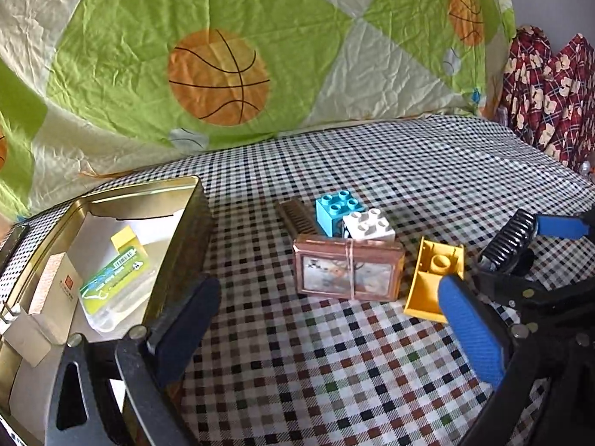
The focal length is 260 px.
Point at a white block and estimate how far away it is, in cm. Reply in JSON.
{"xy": [368, 226], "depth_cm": 19.4}
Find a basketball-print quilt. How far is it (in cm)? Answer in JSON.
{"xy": [151, 36], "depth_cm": 25.2}
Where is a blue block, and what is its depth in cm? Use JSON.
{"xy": [332, 206], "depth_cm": 21.0}
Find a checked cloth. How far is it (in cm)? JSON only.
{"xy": [289, 379], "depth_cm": 13.0}
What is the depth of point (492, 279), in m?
0.136
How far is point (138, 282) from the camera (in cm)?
15.3
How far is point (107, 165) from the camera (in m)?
0.331
